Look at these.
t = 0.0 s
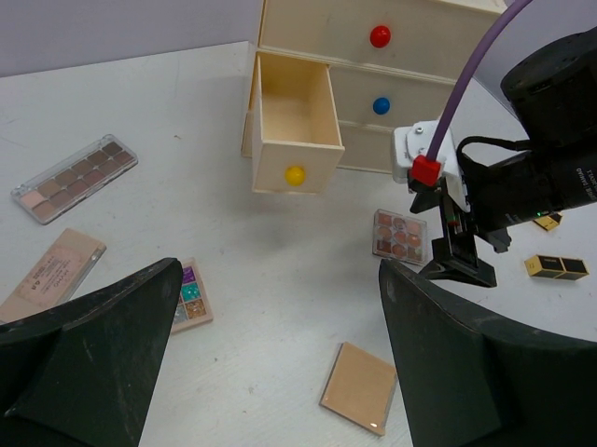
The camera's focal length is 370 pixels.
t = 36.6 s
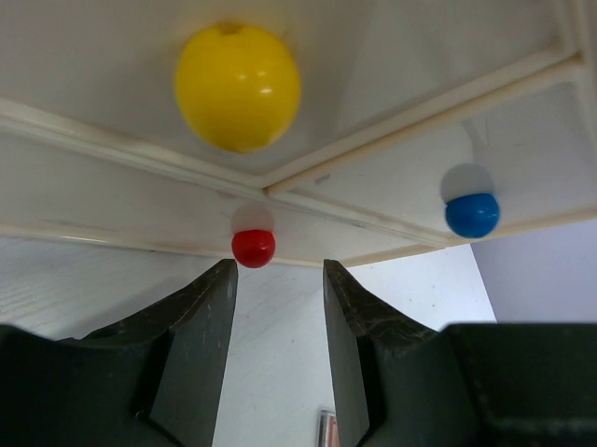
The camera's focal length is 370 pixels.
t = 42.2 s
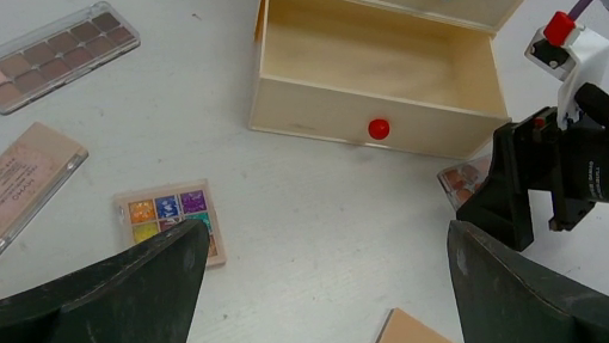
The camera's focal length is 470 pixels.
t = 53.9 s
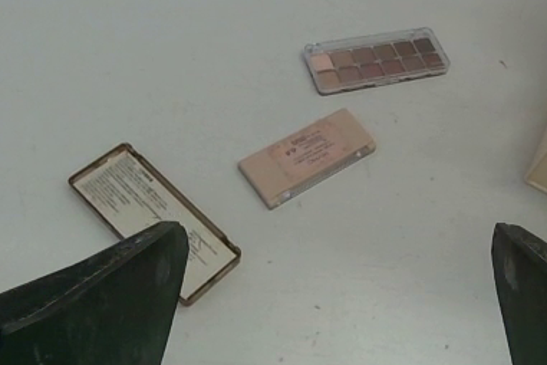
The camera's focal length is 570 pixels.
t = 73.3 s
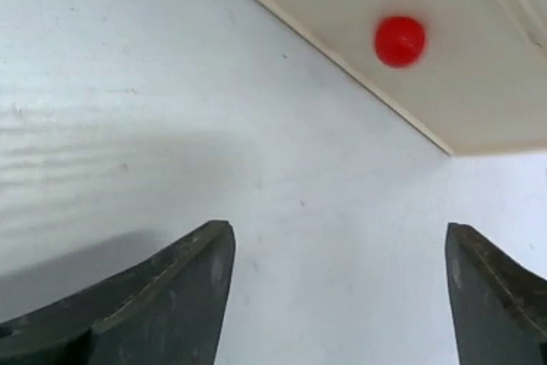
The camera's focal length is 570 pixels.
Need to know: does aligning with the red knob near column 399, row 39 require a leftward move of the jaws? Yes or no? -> no
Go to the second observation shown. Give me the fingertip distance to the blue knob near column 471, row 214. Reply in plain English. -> Something like 3.0 in.
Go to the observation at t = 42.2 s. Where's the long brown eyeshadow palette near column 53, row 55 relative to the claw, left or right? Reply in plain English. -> Pretty sure it's left.
